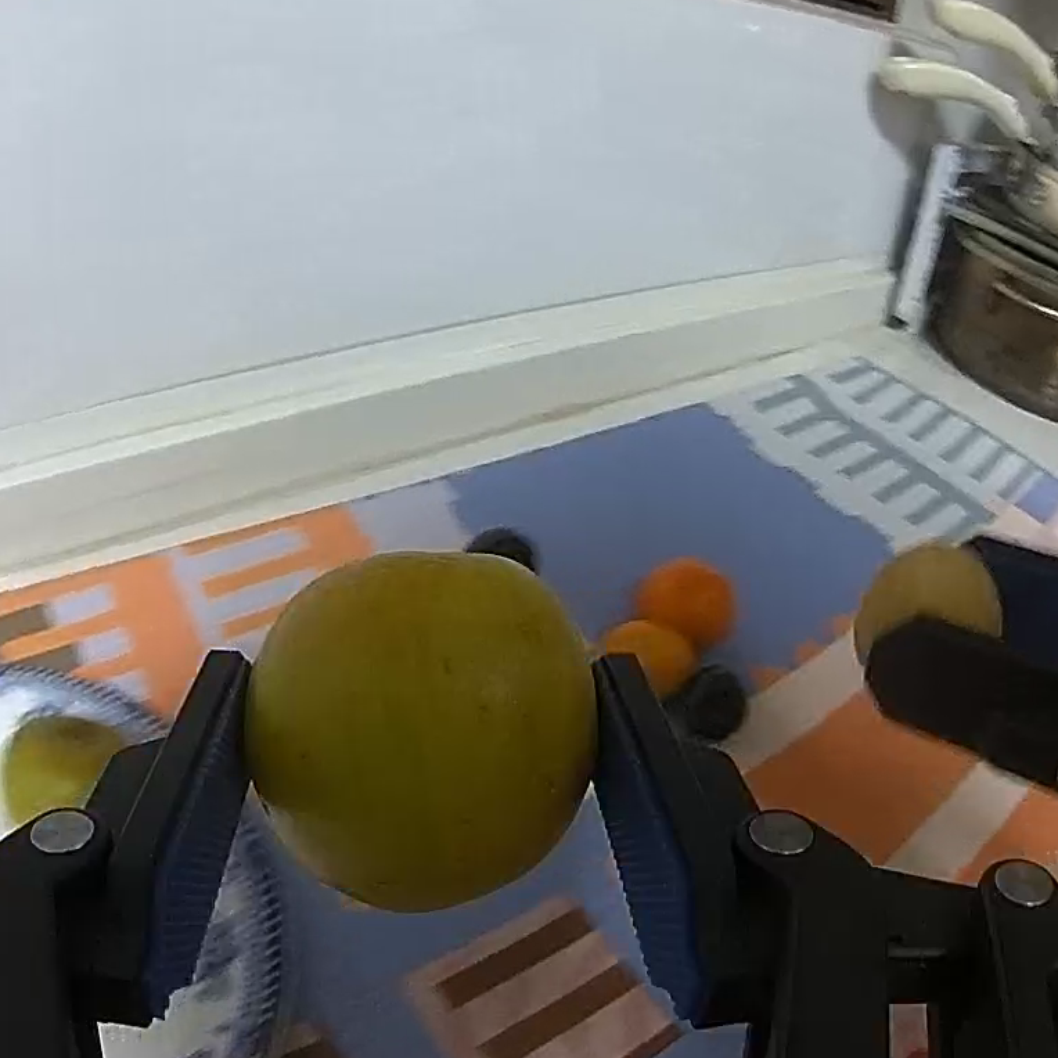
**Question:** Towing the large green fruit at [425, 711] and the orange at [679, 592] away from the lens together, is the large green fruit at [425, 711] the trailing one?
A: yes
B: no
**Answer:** A: yes

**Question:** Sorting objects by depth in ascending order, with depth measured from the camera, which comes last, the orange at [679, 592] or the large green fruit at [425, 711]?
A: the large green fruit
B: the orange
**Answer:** B: the orange

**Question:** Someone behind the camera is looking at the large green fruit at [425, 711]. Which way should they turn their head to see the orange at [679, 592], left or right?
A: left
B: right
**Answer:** B: right

